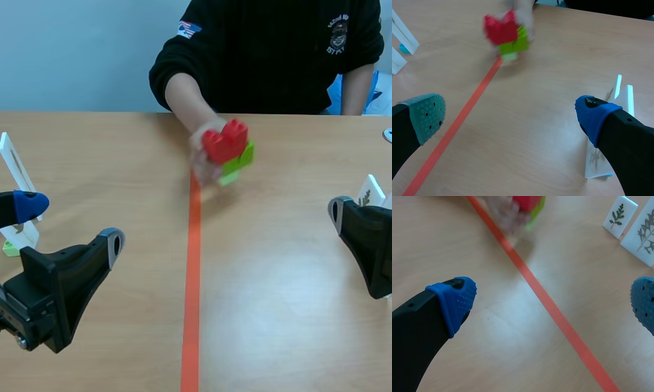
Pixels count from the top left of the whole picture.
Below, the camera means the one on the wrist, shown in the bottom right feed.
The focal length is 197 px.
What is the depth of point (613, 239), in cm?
47.1
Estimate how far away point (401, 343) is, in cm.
6.6
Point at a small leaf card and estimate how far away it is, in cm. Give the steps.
Location: (620, 216)
Endpoints: (609, 232), (629, 199)
Size in pixels = √((629 − 609)² + (232 − 199)²) = 39 px
Physical size ≈ 9.0 cm
Depth = focal length × physical size ÷ size in pixels = 197 × 9.0 ÷ 39 = 45.5 cm
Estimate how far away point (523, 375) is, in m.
0.26
